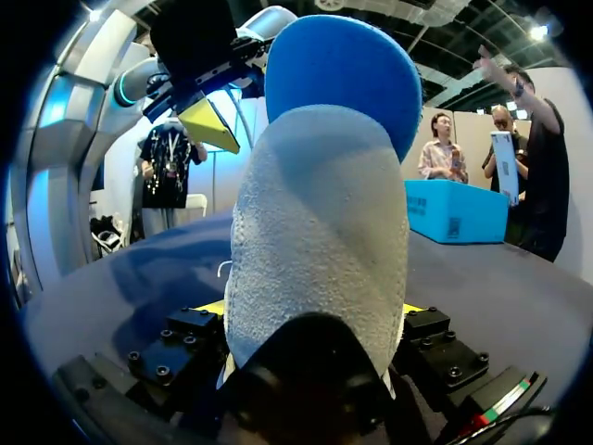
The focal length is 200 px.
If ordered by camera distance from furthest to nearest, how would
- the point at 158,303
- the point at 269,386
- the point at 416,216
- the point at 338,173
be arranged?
the point at 416,216 → the point at 158,303 → the point at 338,173 → the point at 269,386

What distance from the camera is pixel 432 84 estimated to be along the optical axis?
3.207 meters

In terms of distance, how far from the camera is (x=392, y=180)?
0.062 m

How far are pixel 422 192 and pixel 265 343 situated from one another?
50.9 centimetres

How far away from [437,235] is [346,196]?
0.420 metres

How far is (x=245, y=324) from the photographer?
55 mm

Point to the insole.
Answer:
(342, 64)

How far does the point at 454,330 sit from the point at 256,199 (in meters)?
0.174

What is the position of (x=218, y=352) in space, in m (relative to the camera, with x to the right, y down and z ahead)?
(-0.040, 0.054, 0.065)

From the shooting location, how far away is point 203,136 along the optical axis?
84 millimetres

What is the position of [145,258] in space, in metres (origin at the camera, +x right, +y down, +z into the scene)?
(-0.250, 0.046, 0.218)

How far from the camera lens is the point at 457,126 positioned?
145.8 centimetres

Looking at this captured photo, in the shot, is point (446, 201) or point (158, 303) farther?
point (446, 201)

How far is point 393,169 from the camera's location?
0.207ft

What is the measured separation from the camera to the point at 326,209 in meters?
0.059

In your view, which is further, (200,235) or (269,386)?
(200,235)

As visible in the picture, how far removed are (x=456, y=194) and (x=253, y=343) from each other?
457mm

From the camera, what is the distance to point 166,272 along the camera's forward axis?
19.1cm
